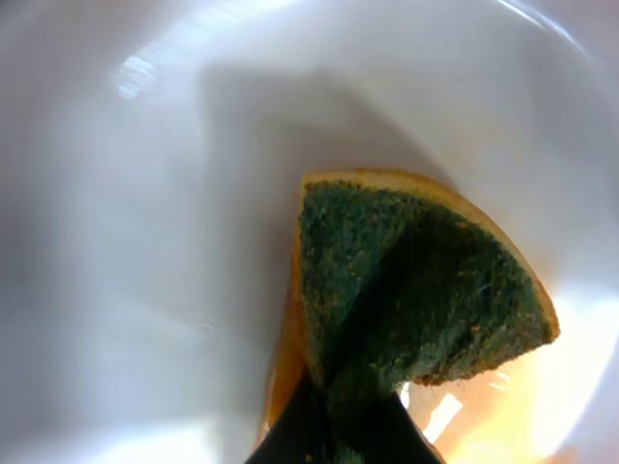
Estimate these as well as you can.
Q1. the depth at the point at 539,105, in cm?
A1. It's about 9.9 cm away.

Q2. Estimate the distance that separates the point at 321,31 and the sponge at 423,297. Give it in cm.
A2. My estimate is 5.6 cm.

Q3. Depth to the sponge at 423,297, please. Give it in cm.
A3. Roughly 8.1 cm.

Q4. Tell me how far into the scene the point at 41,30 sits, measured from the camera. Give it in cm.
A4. Roughly 7.5 cm from the viewpoint.

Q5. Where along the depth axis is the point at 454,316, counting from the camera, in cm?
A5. The depth is 8.1 cm.

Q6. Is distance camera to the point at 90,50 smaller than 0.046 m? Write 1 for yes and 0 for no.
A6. 0

